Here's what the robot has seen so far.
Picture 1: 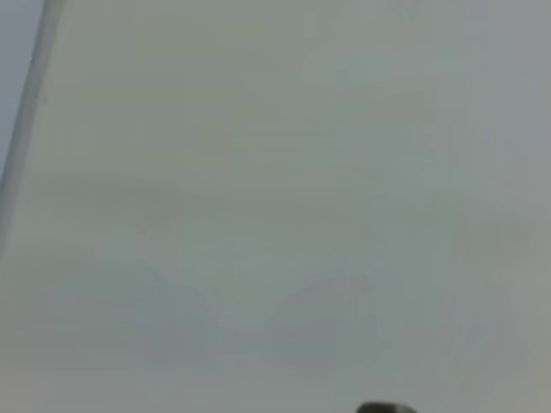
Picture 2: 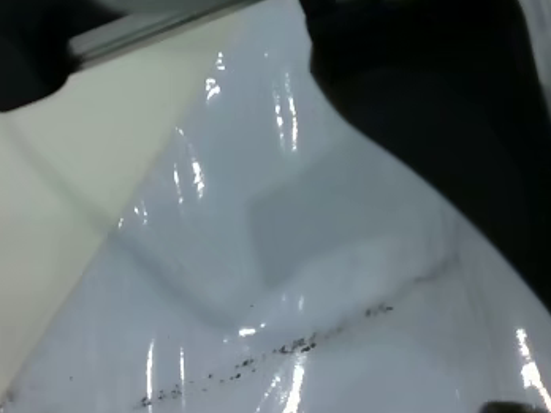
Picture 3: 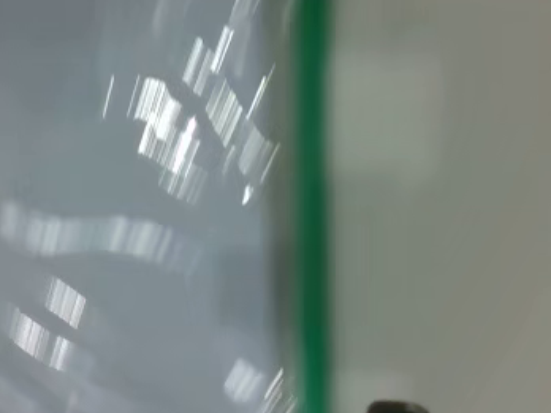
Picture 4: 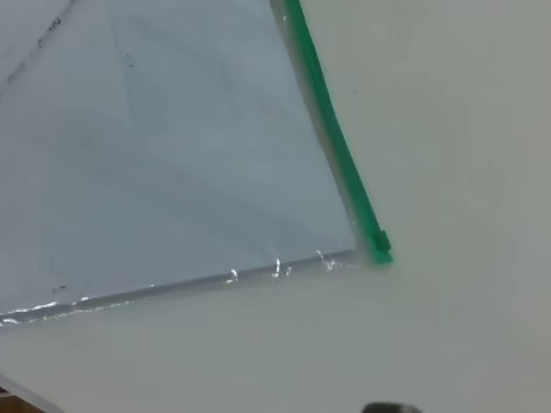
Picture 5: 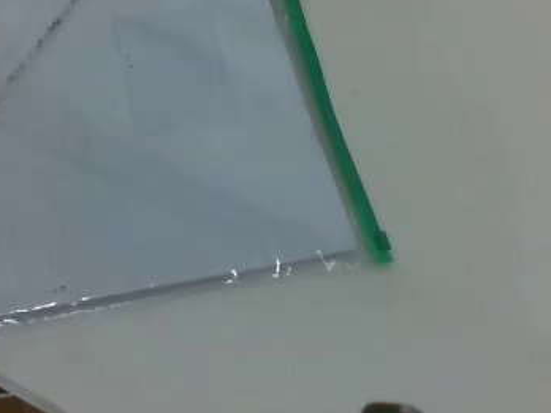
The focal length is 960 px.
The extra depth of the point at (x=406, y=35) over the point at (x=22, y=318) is 137 millimeters.
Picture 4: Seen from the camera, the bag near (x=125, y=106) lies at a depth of 585 millimeters.
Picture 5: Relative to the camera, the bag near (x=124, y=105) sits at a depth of 586 millimeters.
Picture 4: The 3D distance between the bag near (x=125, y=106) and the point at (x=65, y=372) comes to 175 millimeters.
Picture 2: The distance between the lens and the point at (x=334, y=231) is 288 millimeters.
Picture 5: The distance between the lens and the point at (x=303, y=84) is 609 millimeters.
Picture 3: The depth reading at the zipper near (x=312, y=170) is 277 millimeters.
